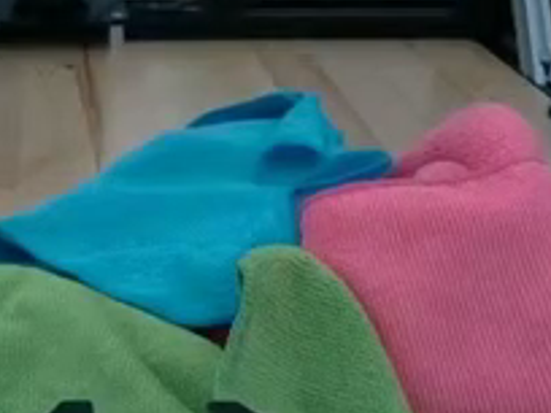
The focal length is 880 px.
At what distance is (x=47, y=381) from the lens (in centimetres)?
29.8

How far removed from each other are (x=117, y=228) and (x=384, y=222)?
131mm

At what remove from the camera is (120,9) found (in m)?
0.747

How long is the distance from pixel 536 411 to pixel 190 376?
0.119 metres

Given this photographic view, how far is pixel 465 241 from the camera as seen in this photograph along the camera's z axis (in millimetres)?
337

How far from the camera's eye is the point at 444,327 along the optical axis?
324mm

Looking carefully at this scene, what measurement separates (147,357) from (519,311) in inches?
5.21

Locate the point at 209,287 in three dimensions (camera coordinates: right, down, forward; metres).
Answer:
(-0.029, 0.035, 0.377)

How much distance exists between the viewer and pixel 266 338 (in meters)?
0.285

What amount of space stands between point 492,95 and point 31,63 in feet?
1.139

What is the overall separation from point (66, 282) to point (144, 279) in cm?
4.4

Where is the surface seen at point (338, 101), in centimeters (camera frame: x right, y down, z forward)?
(4.1, -7.4, 66.4)

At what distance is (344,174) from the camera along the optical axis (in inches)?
18.06

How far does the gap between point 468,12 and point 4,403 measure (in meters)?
0.623

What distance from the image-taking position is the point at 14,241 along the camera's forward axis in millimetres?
368

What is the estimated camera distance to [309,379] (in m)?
0.286

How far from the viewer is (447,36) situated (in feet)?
2.698

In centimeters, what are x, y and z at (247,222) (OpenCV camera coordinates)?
(-1.6, 0.8, 44.1)
